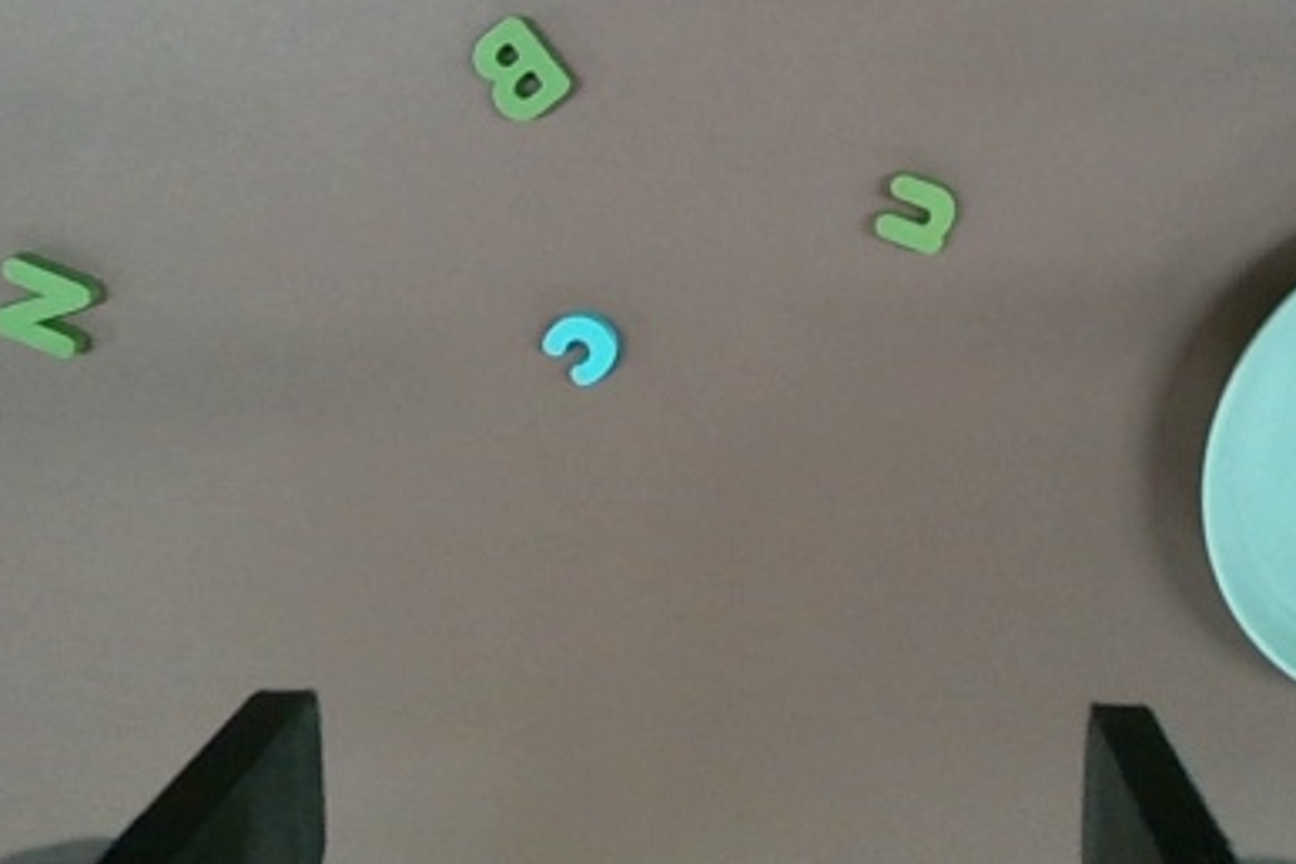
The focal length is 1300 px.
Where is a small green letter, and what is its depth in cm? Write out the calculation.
Pixel: (514, 58)
Edge pixels: (487, 30), (547, 111)
Size in the image = sqrt((547 - 487)^2 + (111 - 30)^2) = 101 px
Real size: about 3.3 cm
Distance from the camera = focal length * real size / size in the image = 1300 * 3.3 / 101 = 42.5 cm
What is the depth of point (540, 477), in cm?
47.8
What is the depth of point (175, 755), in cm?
50.7
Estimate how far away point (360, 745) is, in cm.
50.6
